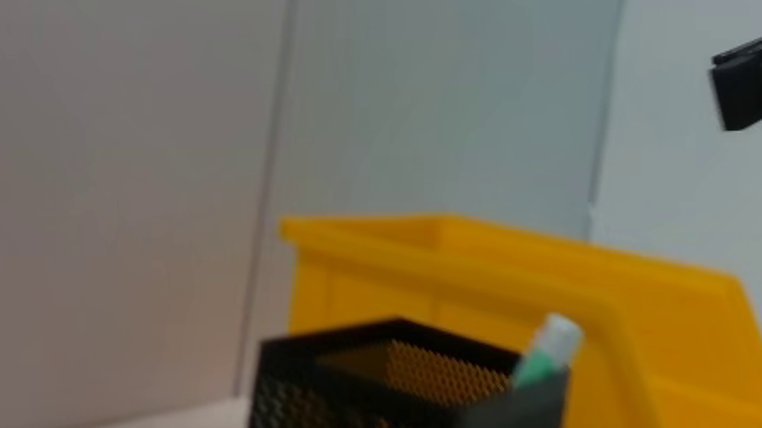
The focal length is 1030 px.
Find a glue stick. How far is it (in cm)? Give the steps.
Pixel: (547, 347)
Edges: (534, 382), (569, 320)
Apparent span = sqrt((569 - 534)^2 + (382 - 320)^2) = 71 px
Actual span: about 2.2 cm
Distance from the camera = focal length * actual span / apparent span = 1030 * 2.2 / 71 = 31.9 cm
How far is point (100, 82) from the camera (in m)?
0.508
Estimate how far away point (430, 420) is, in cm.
27.7
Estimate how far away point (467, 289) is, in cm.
44.4
